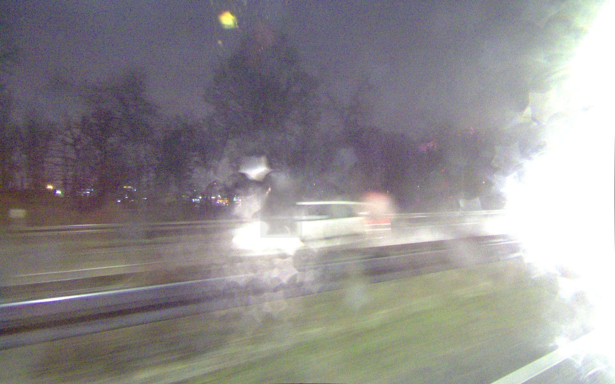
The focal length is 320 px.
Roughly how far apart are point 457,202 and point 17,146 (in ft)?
135

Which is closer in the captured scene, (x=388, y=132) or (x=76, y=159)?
(x=388, y=132)

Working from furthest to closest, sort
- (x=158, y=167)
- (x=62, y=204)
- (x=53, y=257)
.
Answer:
(x=158, y=167), (x=62, y=204), (x=53, y=257)

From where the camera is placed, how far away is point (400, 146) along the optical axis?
4994 centimetres

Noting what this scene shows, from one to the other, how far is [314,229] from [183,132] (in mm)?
24087

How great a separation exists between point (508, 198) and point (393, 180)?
22.9 m

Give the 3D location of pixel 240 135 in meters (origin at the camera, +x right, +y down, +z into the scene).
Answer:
(-5.71, -4.68, 26.08)

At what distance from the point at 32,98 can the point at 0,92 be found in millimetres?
15039

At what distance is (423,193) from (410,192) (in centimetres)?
230

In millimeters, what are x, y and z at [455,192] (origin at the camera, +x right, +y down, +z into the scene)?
(10893, -101, 23610)

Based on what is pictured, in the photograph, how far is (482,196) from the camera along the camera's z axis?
3189cm

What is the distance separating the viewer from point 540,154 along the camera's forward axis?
35.8m

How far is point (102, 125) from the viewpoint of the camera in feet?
85.7

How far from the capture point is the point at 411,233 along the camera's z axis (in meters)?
10.8

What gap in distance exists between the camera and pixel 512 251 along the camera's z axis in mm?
5599

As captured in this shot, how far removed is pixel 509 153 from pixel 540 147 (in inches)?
165

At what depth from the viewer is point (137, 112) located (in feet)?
85.7

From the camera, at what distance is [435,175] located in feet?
82.4

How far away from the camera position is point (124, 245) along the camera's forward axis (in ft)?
35.5

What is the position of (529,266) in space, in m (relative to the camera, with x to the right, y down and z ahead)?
(4.02, 1.27, 5.78)

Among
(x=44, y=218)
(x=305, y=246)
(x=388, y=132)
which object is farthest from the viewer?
(x=388, y=132)

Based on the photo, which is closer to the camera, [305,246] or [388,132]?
[305,246]
